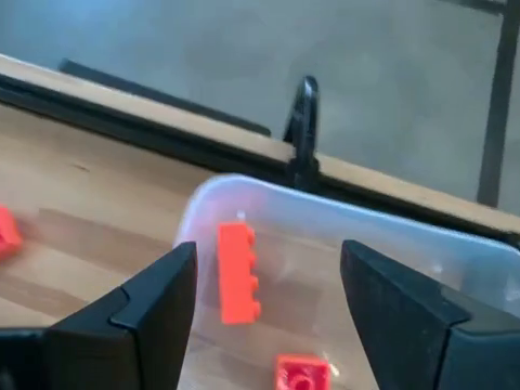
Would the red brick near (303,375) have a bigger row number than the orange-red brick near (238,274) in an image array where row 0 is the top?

Yes.

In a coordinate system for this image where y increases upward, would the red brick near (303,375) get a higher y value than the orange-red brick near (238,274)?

No.

